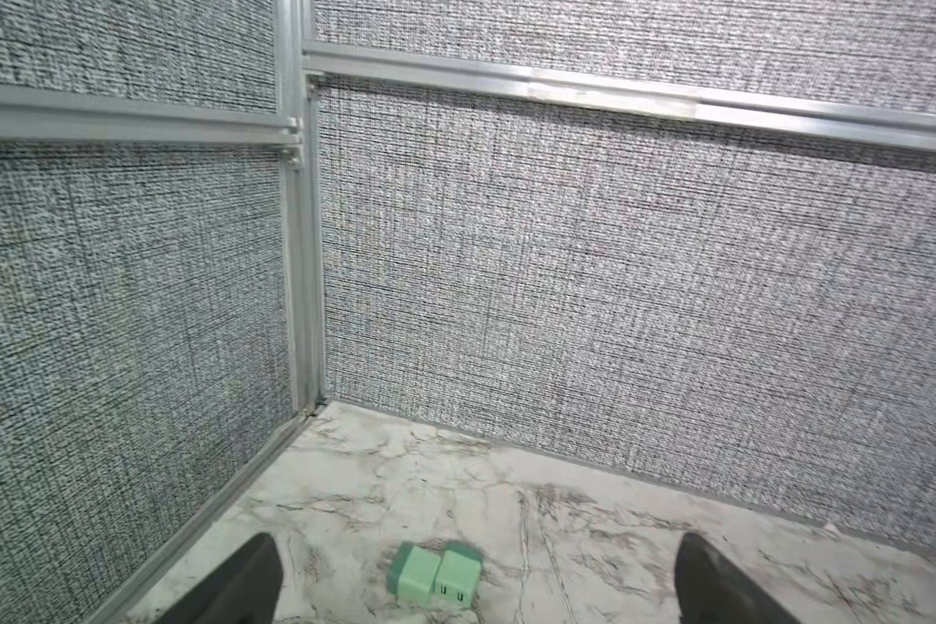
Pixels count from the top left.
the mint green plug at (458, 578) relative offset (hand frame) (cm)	1.1 left, 30.3 down, 18.7 forward
